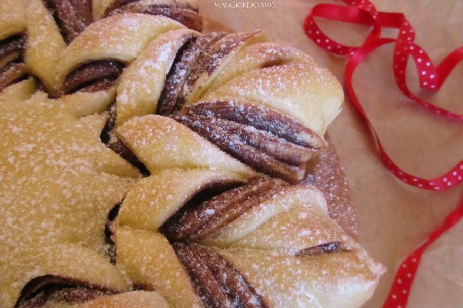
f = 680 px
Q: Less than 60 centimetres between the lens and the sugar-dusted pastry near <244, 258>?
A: yes
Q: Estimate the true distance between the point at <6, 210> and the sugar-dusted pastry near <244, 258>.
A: 97 millimetres
